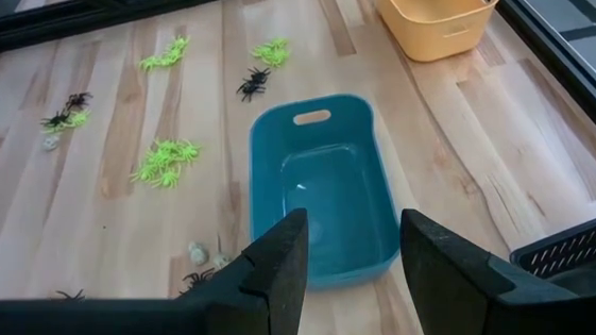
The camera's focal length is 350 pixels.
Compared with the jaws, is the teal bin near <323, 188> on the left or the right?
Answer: left
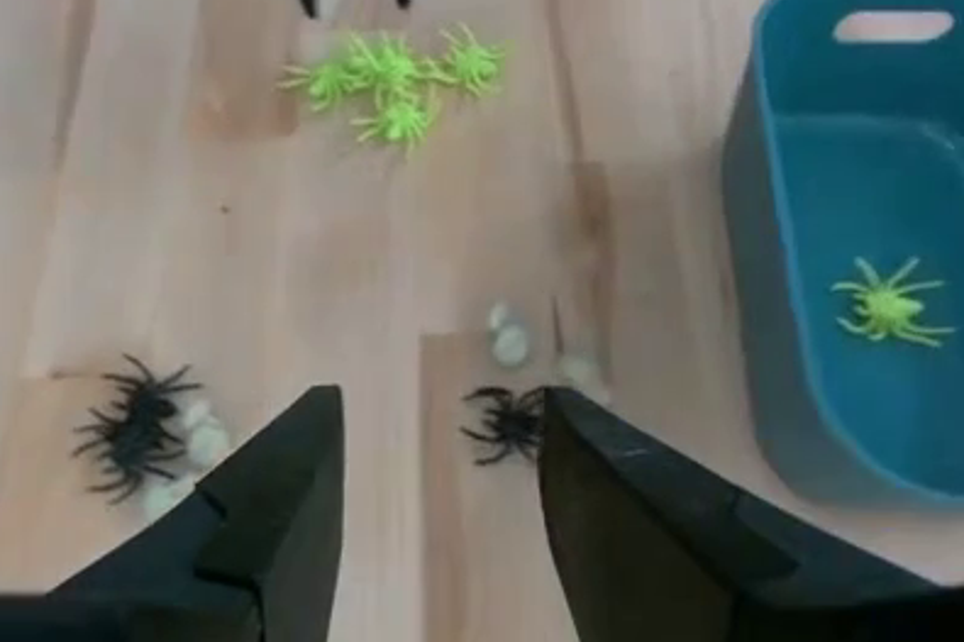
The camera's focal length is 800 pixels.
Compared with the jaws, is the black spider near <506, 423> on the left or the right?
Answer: right
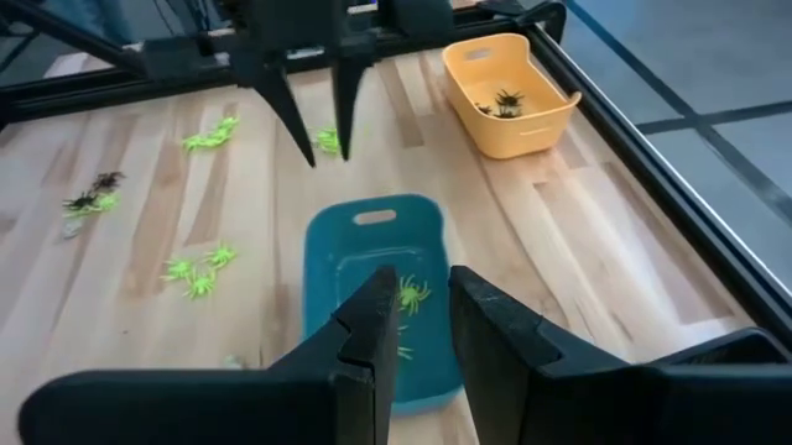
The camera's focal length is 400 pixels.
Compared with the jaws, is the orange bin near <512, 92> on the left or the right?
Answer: right
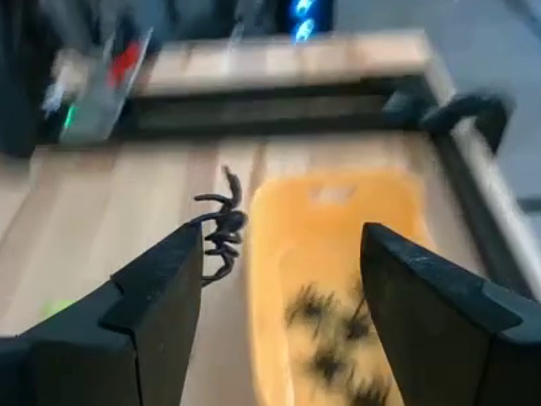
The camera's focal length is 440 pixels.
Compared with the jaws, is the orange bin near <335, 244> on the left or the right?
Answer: right
